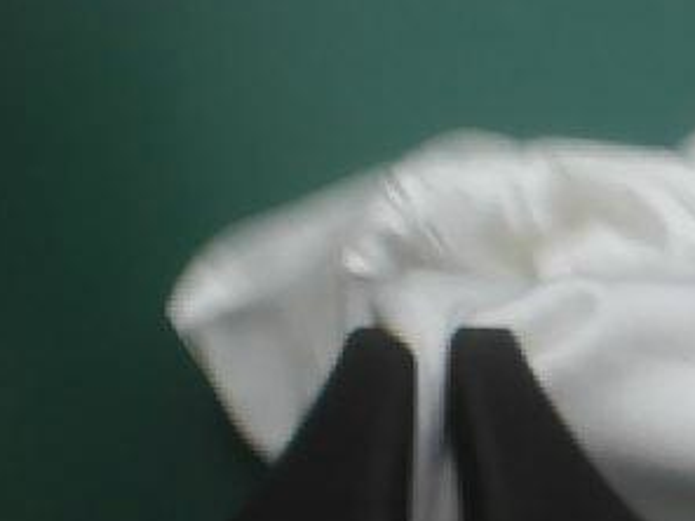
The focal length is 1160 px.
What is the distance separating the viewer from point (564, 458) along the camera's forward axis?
91mm

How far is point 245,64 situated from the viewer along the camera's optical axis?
1.808 ft

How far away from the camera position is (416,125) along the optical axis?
528 mm

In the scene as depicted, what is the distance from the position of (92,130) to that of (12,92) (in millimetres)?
47

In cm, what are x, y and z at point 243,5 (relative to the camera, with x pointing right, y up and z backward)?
(-5.2, 12.5, -56.5)

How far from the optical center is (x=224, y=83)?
1.798ft

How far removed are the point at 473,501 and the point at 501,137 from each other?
17.11 inches

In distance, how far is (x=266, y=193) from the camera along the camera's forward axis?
0.520 m

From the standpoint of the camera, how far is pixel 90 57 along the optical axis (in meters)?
0.562

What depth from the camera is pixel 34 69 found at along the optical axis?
1.844ft

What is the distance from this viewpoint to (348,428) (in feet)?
0.317

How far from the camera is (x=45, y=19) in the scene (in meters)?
0.573

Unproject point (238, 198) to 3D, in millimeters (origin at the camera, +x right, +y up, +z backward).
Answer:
(-48, 28, -520)

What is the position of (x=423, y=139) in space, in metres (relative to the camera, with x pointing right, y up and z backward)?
(0.034, 0.055, -0.523)
